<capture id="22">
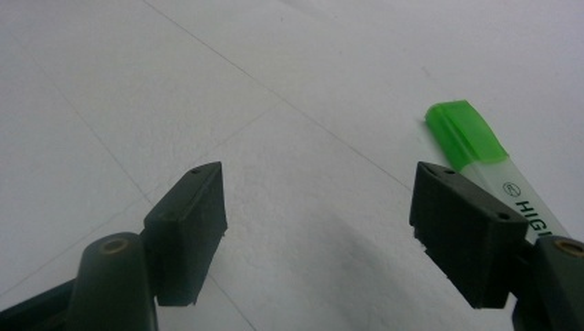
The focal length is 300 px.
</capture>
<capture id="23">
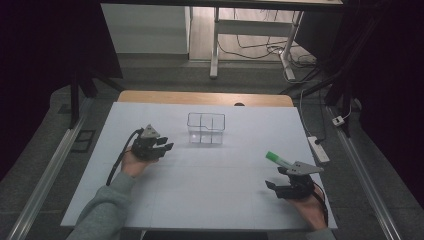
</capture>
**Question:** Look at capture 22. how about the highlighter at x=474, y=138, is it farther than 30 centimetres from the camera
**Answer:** no

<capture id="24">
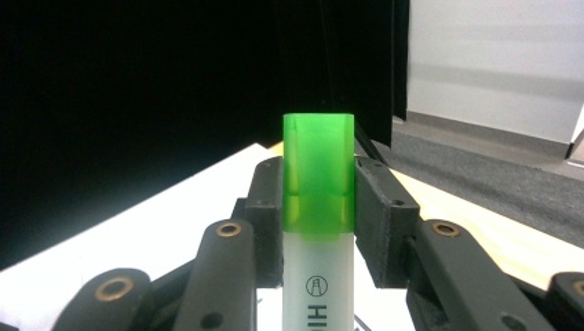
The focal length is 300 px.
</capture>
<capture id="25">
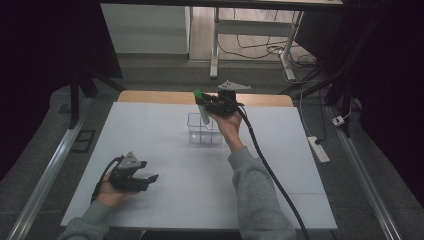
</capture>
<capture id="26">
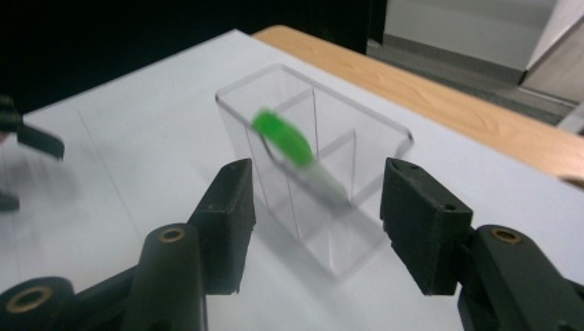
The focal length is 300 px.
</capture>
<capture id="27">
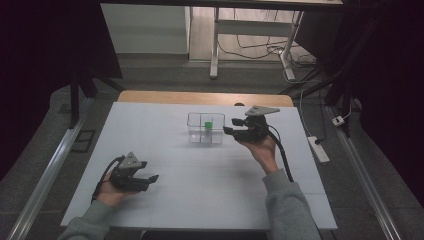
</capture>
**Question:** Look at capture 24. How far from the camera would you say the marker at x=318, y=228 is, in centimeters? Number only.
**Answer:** 9.4

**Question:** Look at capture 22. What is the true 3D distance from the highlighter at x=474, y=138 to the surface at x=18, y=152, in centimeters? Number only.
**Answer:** 23.7

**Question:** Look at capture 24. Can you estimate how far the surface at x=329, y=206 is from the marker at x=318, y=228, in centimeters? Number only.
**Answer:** 0.8

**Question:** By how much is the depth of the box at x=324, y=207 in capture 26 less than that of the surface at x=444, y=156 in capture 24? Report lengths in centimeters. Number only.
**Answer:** 131.5

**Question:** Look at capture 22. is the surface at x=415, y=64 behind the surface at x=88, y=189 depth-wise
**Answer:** yes

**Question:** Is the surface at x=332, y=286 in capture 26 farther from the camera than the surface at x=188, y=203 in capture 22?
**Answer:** yes

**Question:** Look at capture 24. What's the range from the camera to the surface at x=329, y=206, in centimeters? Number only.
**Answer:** 9.4

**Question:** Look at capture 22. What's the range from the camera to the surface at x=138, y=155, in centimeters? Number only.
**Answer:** 15.9

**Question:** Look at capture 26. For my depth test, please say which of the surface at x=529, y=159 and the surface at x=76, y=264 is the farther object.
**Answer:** surface at x=529, y=159

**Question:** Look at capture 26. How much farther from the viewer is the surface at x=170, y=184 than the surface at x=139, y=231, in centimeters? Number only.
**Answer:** 4.2

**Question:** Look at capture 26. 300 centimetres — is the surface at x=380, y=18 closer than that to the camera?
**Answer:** yes

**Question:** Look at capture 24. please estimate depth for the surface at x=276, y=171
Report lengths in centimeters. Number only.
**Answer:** 9.2

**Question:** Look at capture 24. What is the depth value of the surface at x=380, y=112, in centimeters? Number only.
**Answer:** 130.0

